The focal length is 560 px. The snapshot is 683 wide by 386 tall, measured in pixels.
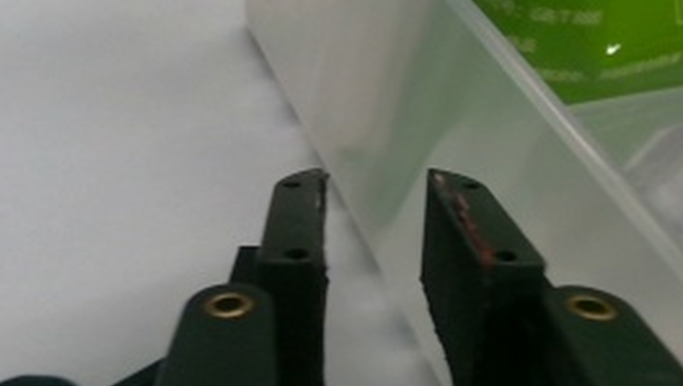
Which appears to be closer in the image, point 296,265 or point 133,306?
point 296,265

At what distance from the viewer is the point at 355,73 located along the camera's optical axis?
15.1cm

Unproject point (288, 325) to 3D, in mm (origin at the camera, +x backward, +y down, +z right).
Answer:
(-79, 19, -8)

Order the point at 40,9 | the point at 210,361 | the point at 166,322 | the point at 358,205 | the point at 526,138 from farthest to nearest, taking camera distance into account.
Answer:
the point at 40,9, the point at 358,205, the point at 166,322, the point at 526,138, the point at 210,361

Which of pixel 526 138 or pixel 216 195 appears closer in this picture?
pixel 526 138

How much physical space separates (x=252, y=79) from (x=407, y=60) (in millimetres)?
105

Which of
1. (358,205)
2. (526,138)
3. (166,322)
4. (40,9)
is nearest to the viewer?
(526,138)

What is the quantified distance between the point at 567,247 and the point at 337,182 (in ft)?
0.32

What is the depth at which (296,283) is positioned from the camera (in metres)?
0.08

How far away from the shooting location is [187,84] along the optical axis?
20.8 cm

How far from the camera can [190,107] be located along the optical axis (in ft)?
0.66

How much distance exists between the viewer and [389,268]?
164 millimetres

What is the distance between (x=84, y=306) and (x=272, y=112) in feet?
0.31

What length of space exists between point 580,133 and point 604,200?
11 millimetres

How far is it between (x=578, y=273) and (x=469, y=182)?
0.02 metres

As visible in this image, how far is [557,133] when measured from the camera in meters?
0.09

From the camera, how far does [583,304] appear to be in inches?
2.77

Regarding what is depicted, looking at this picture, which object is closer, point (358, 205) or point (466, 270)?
point (466, 270)

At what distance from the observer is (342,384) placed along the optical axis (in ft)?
0.50

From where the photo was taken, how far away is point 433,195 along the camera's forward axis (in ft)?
0.31

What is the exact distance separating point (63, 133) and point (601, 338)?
17.3cm

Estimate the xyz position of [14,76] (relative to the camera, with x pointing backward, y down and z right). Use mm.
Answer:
(-192, -41, -115)

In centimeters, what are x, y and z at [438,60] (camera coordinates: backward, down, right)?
(-11.4, -2.7, 2.0)
